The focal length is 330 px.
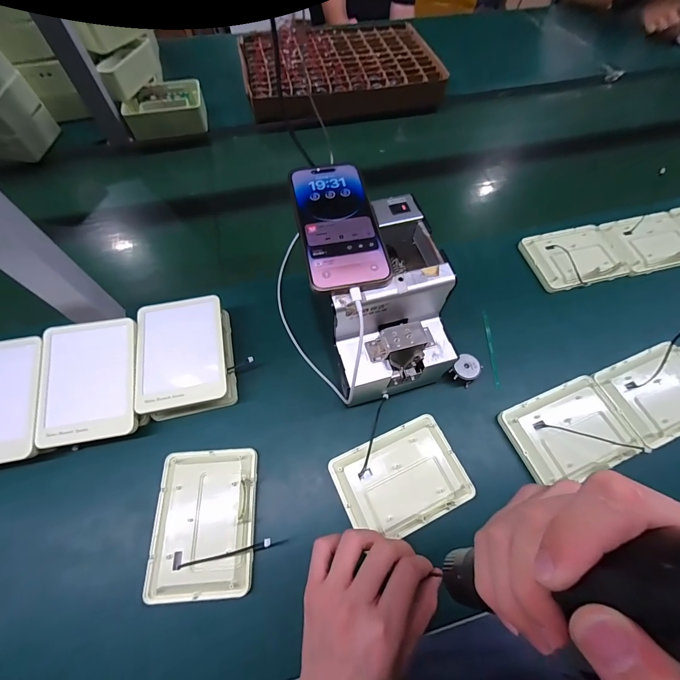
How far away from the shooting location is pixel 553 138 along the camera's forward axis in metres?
1.086

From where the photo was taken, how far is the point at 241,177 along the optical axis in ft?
2.062

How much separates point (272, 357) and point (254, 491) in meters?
0.160

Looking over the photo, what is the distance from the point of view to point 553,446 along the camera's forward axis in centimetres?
37.2

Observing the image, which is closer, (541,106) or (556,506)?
(556,506)

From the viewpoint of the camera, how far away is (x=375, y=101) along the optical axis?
0.689 metres

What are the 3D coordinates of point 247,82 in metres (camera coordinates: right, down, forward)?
(-0.185, -0.516, 0.664)

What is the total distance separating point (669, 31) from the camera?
32.73 inches

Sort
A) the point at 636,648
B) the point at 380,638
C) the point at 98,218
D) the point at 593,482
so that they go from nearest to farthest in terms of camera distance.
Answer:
1. the point at 636,648
2. the point at 593,482
3. the point at 380,638
4. the point at 98,218

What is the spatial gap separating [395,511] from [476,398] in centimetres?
17.1

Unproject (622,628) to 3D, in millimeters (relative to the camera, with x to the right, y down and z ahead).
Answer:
(93, 95, 109)

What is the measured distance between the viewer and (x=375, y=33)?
30.85 inches

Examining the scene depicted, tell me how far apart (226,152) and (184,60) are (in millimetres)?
329

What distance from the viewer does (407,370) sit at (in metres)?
0.356

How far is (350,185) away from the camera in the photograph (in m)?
0.352

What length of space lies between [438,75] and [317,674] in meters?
0.938

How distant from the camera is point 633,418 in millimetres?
391

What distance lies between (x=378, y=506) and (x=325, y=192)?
333mm

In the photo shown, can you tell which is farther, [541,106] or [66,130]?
[541,106]

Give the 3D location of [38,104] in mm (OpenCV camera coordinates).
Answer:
(-545, -426, 598)

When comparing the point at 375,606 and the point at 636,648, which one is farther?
the point at 375,606

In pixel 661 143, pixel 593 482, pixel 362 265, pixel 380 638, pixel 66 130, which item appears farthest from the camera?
pixel 661 143

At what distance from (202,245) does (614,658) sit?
0.614 metres
